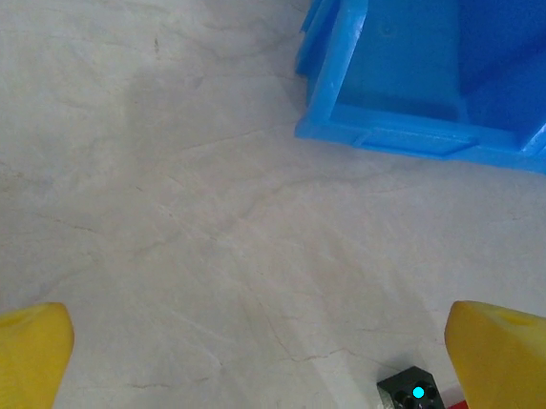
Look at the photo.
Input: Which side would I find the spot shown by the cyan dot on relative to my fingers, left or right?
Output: right
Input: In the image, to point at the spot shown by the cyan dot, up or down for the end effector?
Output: down
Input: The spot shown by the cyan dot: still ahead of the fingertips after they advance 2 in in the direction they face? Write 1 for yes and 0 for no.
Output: 1
